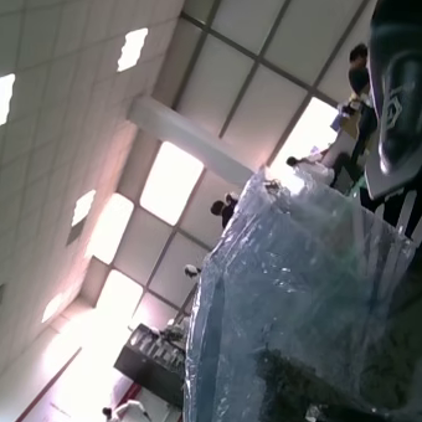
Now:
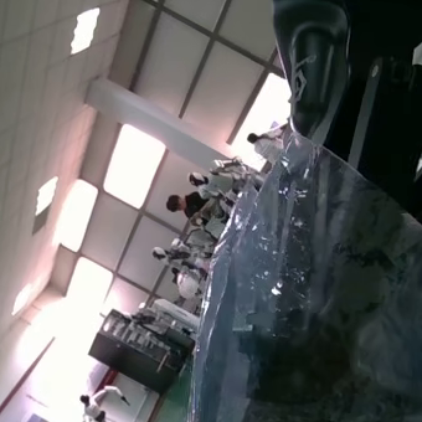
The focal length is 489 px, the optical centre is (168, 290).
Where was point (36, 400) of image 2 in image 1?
[59, 408]
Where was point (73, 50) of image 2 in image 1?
[120, 67]
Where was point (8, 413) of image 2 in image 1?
[30, 420]
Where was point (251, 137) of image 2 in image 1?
[290, 160]
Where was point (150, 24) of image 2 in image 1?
[196, 45]
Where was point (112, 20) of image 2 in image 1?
[159, 40]
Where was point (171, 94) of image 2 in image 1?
[213, 115]
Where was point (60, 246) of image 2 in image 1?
[93, 258]
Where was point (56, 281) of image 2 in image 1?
[86, 292]
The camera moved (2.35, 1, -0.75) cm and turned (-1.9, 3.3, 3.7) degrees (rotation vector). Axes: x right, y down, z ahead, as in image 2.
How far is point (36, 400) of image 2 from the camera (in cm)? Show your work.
In image 1: (59, 408)
Lens distortion: small
Corrected for the turn = (59, 408) rotated by (1.9, -3.3, -3.7) degrees = (37, 400)
Parallax in x = 37 − 36 = 1 px, too small to triangulate
Depth by eye ≈ 846.7 cm
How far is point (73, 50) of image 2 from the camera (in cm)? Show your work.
In image 1: (120, 67)
Lens distortion: small
Corrected for the turn = (120, 67) rotated by (1.9, -3.3, -3.7) degrees = (75, 50)
Parallax in x = 75 − 73 = 2 px, too small to triangulate
Depth by eye ≈ 635.9 cm
